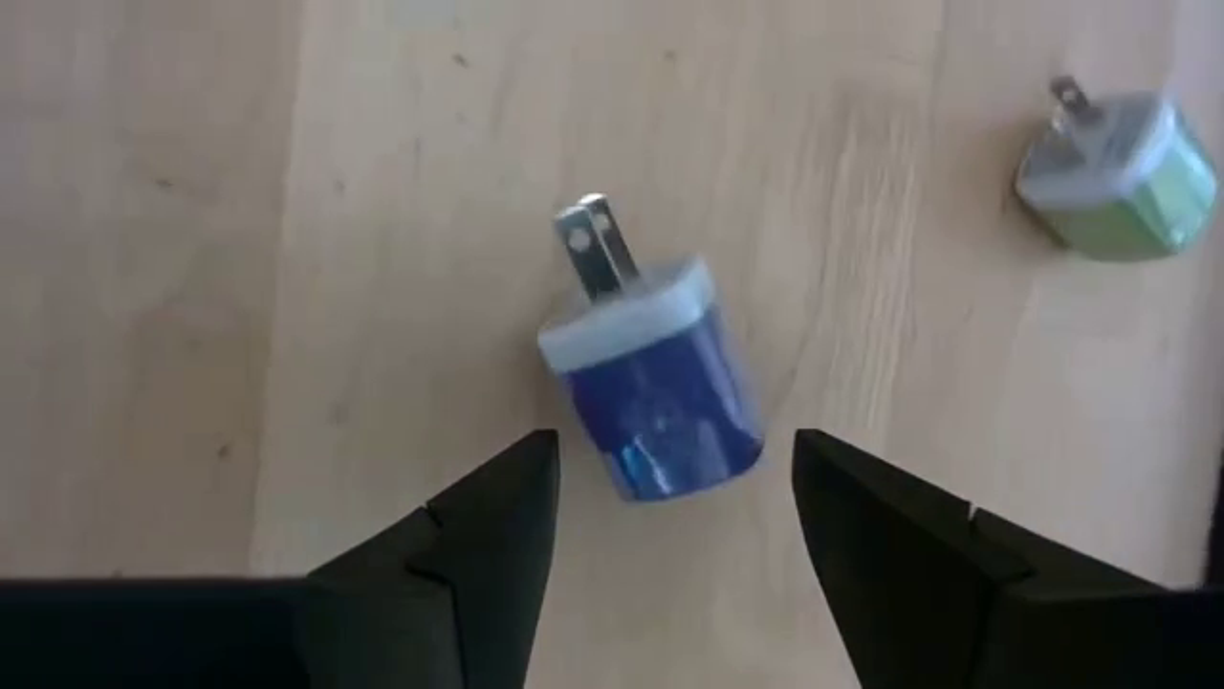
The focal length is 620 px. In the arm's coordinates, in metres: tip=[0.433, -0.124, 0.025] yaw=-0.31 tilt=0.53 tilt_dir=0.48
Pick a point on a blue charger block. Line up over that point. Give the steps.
Blue charger block: pixel (635, 347)
Spot straight below the gripper: (674, 453)
Gap right in the picture ~ -0.012 m
Gap up in the picture ~ 0.019 m
Picture right, in the arm's axes = (cos(yaw), sin(yaw)) = (cos(-0.31), sin(-0.31)) = (0.952, -0.305)
Picture up, in the arm's axes = (-sin(yaw), cos(yaw)) = (0.305, 0.952)
Move = gap right * picture right + gap up * picture up = -0.012 * (0.952, -0.305) + 0.019 * (0.305, 0.952) = (-0.006, 0.022) m
New position = tip + move = (0.433, -0.124) + (-0.006, 0.022) = (0.427, -0.102) m
Length of the move = sqrt((-0.006)**2 + 0.022**2) = 0.023 m
Lined up to begin with (within 0.02 m)? 0.023 >= 0.02, so no
